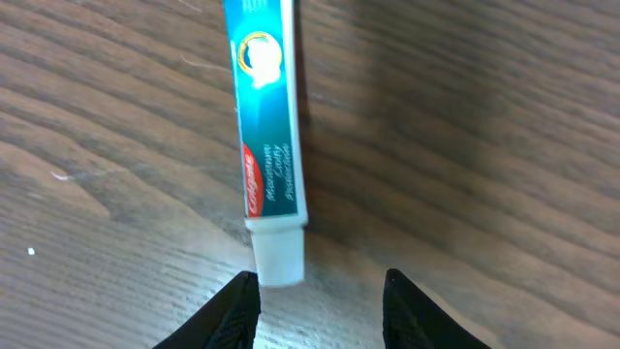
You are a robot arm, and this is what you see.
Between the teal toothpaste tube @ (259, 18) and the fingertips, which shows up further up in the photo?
the teal toothpaste tube @ (259, 18)
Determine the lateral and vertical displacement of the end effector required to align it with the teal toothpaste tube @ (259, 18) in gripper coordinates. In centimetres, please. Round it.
left: 2 cm, up: 7 cm
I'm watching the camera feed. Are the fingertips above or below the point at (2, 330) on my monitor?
above
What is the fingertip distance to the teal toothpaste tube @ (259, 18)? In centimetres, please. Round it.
9 cm
